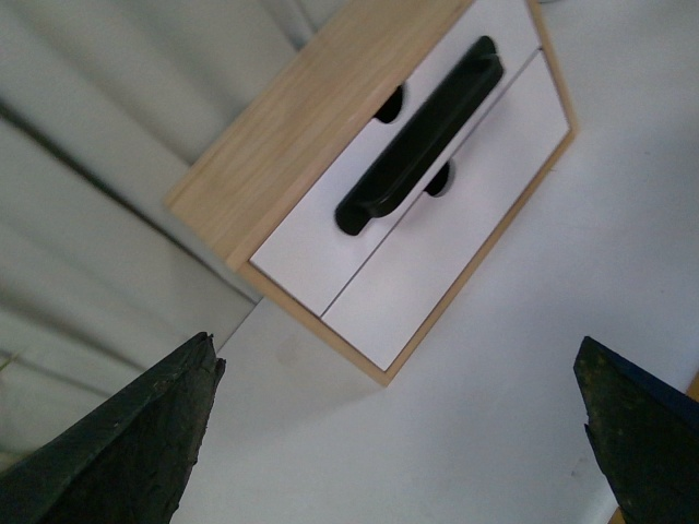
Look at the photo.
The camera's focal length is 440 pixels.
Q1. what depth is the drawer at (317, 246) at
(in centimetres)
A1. 33.1 cm.

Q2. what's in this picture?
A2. A tilted wrist-camera view of a small wood-framed unit with white fronts and a black handle, on a pale surface by a light curtain, with dark gripper fingers at the edges.

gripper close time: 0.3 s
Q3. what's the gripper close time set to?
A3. 0.3 s

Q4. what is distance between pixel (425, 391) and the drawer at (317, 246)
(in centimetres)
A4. 17.1 cm.

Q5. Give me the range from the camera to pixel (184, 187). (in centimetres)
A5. 49.0 cm.

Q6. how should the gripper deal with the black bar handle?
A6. Close the fingers around the middle of the bar and pull slowly straight out from the front.

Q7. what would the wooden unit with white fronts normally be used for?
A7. It's for storing small items.

